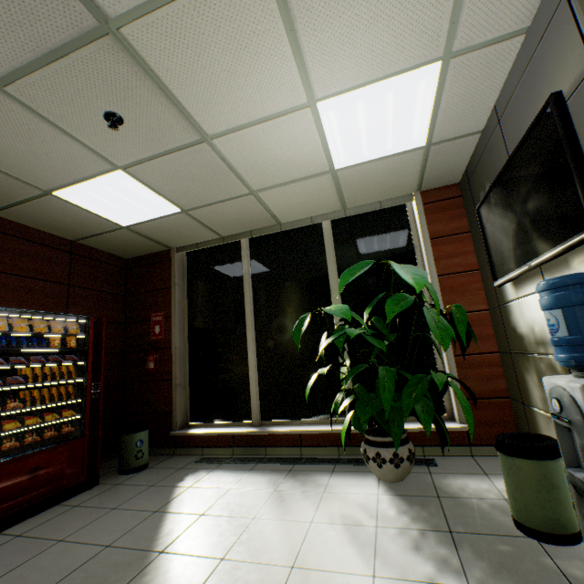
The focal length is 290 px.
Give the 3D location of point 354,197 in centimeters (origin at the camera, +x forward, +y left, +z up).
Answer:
(395, -84, 128)

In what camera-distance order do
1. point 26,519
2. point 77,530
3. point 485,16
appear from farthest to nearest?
point 26,519, point 77,530, point 485,16

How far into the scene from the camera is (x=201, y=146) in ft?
9.00

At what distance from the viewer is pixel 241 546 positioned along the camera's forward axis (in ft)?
6.89

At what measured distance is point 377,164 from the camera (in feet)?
10.8

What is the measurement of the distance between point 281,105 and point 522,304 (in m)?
2.73

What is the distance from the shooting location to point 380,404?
2.80m

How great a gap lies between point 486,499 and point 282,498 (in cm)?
174

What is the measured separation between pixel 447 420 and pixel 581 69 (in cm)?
343

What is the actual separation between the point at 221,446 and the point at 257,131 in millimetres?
4065

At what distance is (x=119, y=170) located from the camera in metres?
2.98

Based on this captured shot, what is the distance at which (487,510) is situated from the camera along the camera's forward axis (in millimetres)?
2240

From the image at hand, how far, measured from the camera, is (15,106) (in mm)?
2162

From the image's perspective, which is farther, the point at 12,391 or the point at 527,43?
the point at 12,391

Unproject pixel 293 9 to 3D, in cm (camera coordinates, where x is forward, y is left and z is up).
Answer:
(172, -1, 167)

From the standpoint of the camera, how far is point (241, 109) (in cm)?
238

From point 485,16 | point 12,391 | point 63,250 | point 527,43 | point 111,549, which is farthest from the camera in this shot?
point 63,250

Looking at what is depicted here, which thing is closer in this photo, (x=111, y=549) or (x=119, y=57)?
(x=119, y=57)

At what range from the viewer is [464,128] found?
284 centimetres

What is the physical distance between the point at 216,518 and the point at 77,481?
6.21 feet

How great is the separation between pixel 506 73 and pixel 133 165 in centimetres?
336

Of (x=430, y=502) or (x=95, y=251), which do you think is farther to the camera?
(x=95, y=251)

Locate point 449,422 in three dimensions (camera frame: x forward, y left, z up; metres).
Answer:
(3.48, -1.88, -1.56)
